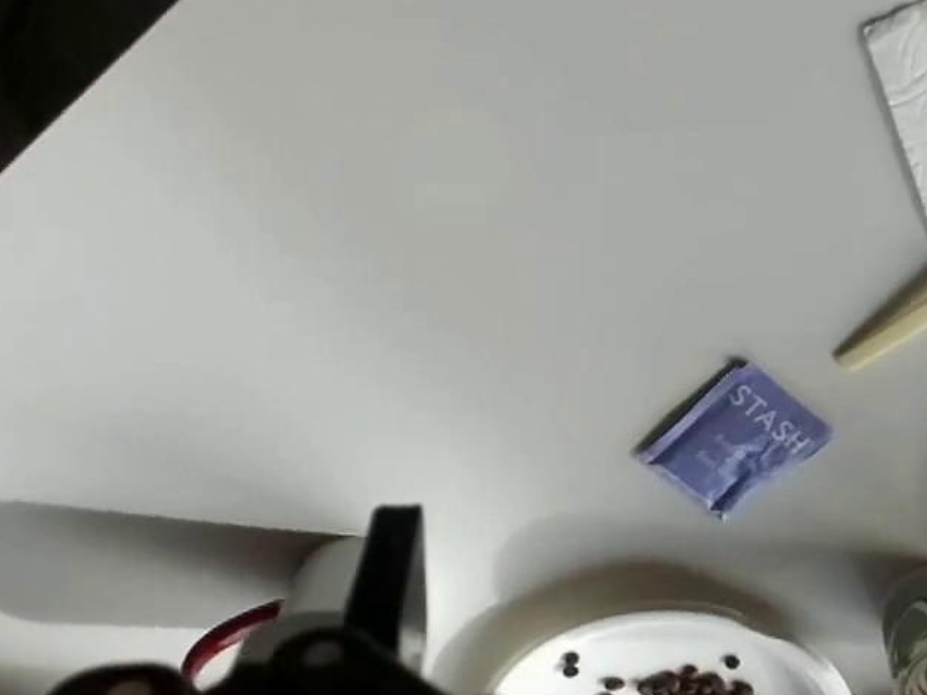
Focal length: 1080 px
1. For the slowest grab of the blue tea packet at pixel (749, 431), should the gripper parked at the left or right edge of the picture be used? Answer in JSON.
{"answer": "left"}
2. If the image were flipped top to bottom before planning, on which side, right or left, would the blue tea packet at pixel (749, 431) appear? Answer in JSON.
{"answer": "right"}
